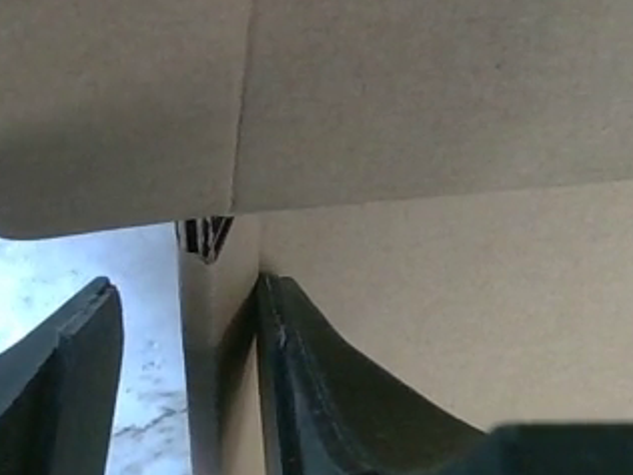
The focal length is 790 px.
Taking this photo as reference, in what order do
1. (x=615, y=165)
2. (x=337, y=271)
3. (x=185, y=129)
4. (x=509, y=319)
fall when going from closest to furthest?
(x=185, y=129) → (x=615, y=165) → (x=337, y=271) → (x=509, y=319)

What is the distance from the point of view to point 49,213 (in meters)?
0.112

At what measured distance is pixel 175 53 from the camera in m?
0.090

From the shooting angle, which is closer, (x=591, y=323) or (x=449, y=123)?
(x=449, y=123)

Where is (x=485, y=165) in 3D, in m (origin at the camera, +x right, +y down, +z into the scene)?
(0.025, -0.011, 0.119)

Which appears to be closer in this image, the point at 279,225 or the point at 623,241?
the point at 279,225

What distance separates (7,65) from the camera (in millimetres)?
87

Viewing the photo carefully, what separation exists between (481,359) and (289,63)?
0.127m

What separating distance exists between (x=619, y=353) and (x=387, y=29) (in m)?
0.145

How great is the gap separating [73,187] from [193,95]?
0.95 inches

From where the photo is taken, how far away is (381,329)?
0.628 ft

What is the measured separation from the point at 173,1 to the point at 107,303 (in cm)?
5.9

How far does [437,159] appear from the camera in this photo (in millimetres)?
115

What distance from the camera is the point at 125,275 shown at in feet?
0.637

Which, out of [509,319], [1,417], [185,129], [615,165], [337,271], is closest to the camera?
[1,417]

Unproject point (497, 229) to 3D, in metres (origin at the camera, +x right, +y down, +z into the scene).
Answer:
(0.041, -0.002, 0.185)

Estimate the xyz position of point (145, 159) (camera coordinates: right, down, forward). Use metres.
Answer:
(-0.023, -0.011, 0.105)

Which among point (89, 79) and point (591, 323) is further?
point (591, 323)

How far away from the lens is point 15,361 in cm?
9.6

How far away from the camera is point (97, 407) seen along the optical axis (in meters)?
0.115

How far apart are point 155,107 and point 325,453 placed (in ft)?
0.163

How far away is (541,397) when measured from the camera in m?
0.211

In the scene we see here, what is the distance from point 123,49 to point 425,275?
0.368 feet
